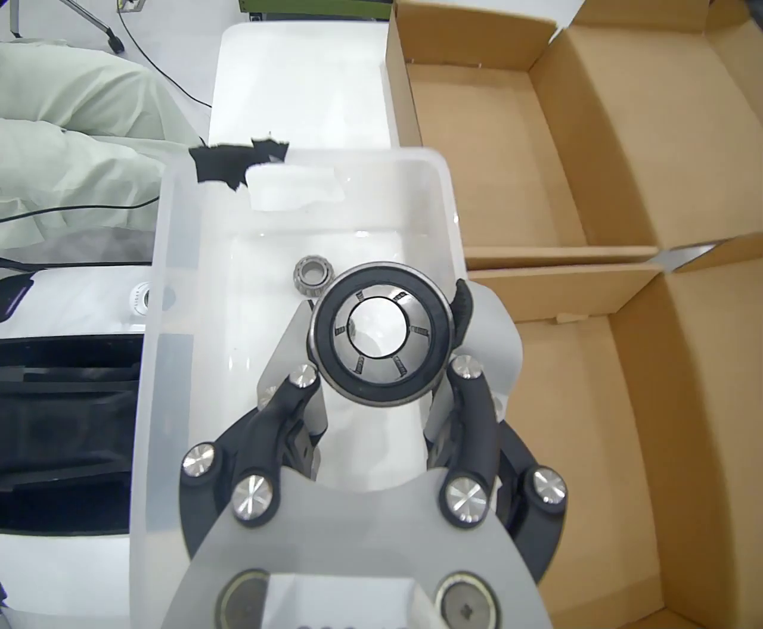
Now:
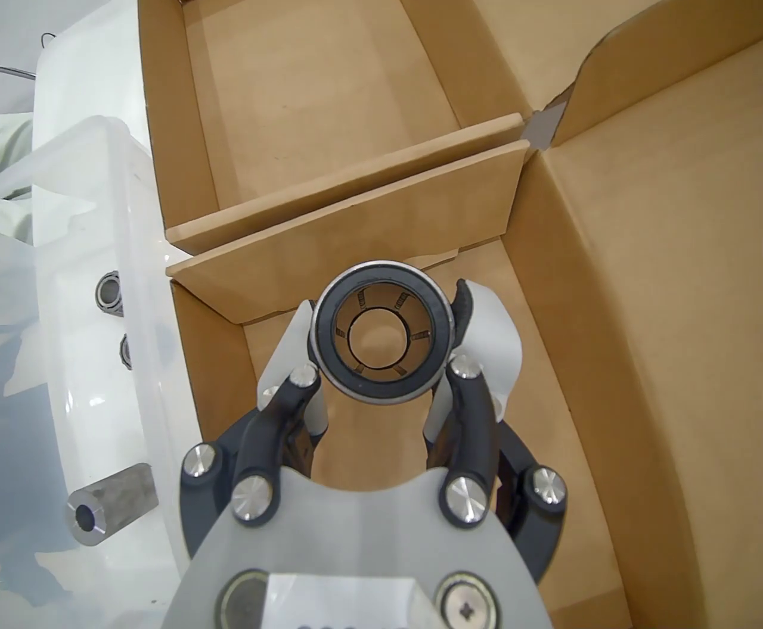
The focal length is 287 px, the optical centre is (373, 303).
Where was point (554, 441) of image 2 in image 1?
[627, 459]
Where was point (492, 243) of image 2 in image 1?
[598, 318]
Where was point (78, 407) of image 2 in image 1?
[233, 368]
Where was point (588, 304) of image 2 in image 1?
[676, 367]
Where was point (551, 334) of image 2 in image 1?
[635, 385]
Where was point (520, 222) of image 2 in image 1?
[631, 310]
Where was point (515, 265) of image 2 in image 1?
[614, 336]
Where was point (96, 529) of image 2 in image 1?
hidden
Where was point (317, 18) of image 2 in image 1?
[498, 126]
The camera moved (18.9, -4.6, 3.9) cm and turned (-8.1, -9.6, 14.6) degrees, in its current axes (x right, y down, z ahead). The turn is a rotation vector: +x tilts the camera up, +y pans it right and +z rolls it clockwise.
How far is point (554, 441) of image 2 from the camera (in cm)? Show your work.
Match in image 1: (627, 459)
Lens distortion: too large to triangulate
Depth by eye ≈ 18.0 cm
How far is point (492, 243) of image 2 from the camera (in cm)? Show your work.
Match in image 1: (598, 318)
Lens distortion: too large to triangulate
Depth by eye ≈ 19.9 cm
